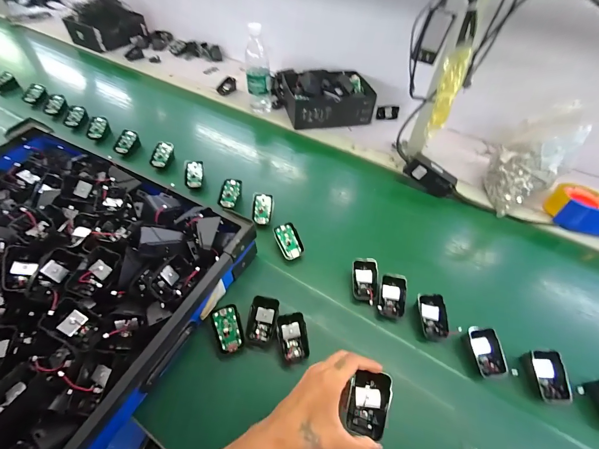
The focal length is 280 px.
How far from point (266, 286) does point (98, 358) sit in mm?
270

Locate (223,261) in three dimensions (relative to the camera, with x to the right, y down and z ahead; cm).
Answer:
(-12.1, 5.8, 44.6)

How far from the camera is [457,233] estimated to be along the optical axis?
82.5 cm

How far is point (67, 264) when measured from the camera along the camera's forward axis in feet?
1.33

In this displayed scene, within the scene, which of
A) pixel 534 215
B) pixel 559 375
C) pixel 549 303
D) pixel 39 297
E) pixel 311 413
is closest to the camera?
pixel 311 413

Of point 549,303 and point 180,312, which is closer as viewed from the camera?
point 180,312

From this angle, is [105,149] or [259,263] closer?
[259,263]

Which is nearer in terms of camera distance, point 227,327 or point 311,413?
point 311,413

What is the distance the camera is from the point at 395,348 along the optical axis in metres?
0.46

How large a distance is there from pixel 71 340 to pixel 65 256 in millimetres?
113

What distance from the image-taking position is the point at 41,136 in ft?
2.13

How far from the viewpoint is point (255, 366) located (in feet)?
1.59

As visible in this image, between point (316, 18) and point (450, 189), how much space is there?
761 millimetres

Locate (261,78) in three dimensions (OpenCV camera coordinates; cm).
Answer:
(-10.7, -41.0, 79.3)

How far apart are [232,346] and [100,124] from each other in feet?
2.35

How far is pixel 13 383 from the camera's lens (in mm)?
340

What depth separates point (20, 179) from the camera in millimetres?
548

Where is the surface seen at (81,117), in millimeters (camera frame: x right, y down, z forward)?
(-624, -307, 810)

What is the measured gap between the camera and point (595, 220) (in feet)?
1.96

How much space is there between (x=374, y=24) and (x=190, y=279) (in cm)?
96.1

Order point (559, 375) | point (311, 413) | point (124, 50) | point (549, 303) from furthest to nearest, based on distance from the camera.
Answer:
point (124, 50), point (549, 303), point (559, 375), point (311, 413)

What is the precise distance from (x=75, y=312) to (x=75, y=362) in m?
0.06

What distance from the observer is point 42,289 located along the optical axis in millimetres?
378
